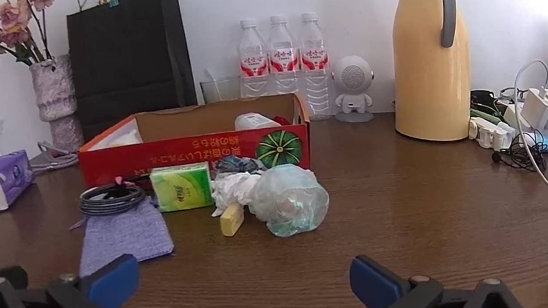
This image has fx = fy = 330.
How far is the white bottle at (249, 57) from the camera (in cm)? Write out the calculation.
Physical span ≈ 5.5 cm
Opposite edges: (239, 58), (267, 56)
Span in pixels = √((267 − 239)² + (58 − 56)²) = 28 px
Depth = focal length × physical span / span in pixels = 330 × 5.5 / 28 = 64.8 cm
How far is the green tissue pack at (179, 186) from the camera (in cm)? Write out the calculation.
Physical span ≈ 6.5 cm
Opposite edges: (154, 190), (210, 183)
Span in pixels = √((210 − 154)² + (190 − 183)²) = 56 px
Depth = focal length × physical span / span in pixels = 330 × 6.5 / 56 = 38.3 cm
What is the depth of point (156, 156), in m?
0.423
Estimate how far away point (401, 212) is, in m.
0.311
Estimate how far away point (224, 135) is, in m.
0.404
